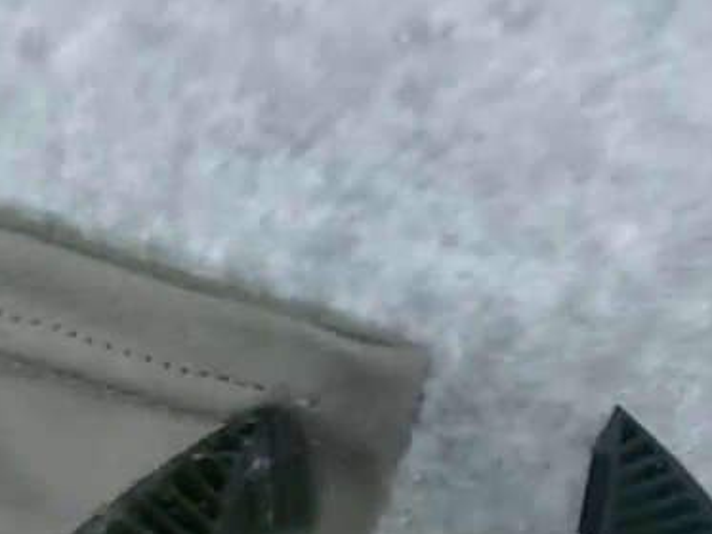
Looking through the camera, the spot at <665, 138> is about 5 inches away.
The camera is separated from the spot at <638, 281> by 5 inches.
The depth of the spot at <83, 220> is 5 inches.
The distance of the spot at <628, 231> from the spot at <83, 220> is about 3 inches.
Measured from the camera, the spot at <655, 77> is 5 inches away.
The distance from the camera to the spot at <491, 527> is 5 inches.
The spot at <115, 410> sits 5 inches from the camera.
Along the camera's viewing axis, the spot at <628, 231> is 5 inches out.
